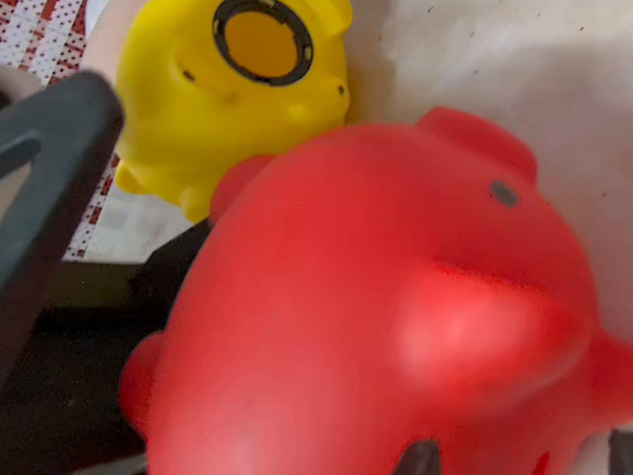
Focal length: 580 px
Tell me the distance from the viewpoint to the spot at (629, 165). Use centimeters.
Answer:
The spot at (629, 165) sits 16.3 cm from the camera.
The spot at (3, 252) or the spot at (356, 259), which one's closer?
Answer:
Of the two, the spot at (356, 259) and the spot at (3, 252), the one nearest the camera is the spot at (356, 259).
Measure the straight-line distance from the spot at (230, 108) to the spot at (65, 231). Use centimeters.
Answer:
The straight-line distance between the spot at (230, 108) and the spot at (65, 231) is 13.8 cm.
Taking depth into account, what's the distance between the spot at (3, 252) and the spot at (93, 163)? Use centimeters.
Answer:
Taking depth into account, the spot at (3, 252) and the spot at (93, 163) are 2.1 cm apart.
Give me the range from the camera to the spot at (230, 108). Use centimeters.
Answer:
The spot at (230, 108) appears at a camera distance of 26.7 cm.
